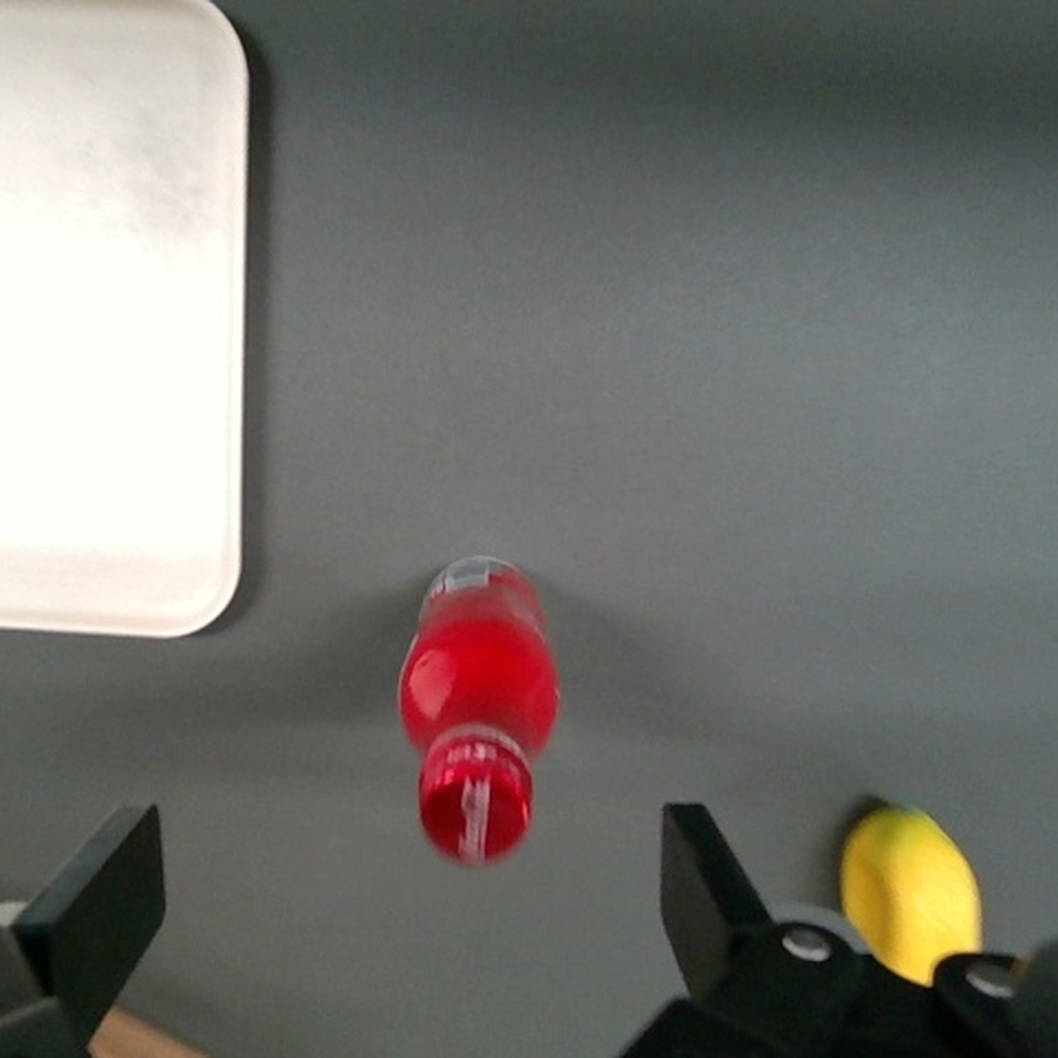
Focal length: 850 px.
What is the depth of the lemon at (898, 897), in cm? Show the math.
Physical size ≈ 5.8 cm
Edges: (855, 927), (962, 854)
Apparent size = √((962 - 855)² + (927 - 854)²) = 130 px
Depth = focal length × physical size / apparent size = 850 × 5.8 / 130 = 37.9 cm
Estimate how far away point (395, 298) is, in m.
0.36
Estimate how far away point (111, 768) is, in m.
0.40
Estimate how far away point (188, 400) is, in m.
0.37
